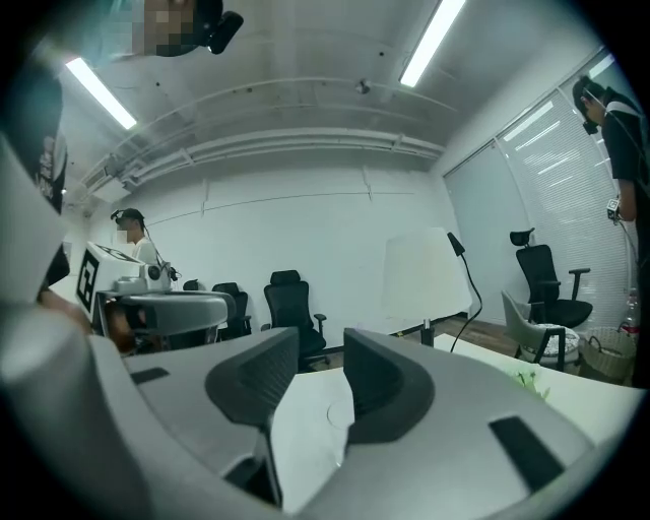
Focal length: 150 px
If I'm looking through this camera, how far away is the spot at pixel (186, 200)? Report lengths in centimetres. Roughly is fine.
about 185 centimetres

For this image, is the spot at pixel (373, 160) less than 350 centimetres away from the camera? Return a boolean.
true

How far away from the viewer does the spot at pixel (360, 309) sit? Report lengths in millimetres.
about 1925 millimetres

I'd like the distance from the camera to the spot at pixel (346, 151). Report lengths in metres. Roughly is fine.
about 2.30 metres

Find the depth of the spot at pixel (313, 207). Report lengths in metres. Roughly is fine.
about 2.06 metres

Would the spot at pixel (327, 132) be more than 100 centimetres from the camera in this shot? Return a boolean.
true

